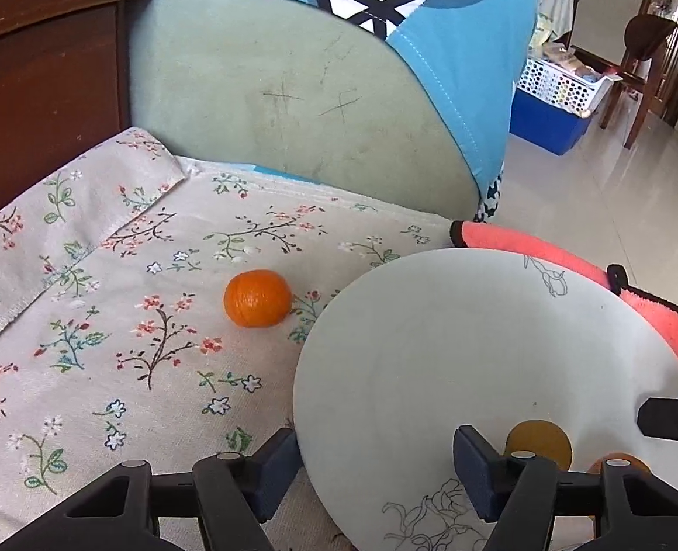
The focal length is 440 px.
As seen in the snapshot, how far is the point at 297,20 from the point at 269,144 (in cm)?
10.4

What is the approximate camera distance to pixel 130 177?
0.949ft

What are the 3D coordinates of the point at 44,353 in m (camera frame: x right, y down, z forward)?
(-0.150, 0.033, 0.181)

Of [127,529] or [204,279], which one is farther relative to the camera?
[204,279]

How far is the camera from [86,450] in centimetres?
14.5

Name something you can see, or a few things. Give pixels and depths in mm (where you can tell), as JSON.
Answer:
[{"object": "dark wooden headboard", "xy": [12, 86]}, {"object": "white plate", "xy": [456, 360], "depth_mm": 185}, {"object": "brown round fruit", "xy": [539, 442]}, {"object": "blue cover", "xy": [463, 52], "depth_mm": 257}]

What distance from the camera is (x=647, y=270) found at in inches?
37.77

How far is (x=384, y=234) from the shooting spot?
29.7 centimetres

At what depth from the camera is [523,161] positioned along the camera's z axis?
1.364 meters

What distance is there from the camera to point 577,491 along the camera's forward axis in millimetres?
78

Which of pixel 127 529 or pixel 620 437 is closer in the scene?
pixel 127 529

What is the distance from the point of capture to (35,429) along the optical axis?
0.148 metres

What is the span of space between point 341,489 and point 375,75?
0.261m

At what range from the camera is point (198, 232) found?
0.277 meters

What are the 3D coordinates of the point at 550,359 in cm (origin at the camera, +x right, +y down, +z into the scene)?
(10.1, 3.9, 18.9)

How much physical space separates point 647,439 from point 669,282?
108.7cm

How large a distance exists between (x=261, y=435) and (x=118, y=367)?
77 millimetres

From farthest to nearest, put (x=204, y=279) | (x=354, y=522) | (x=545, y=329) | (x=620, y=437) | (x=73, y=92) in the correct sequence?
1. (x=73, y=92)
2. (x=204, y=279)
3. (x=545, y=329)
4. (x=620, y=437)
5. (x=354, y=522)
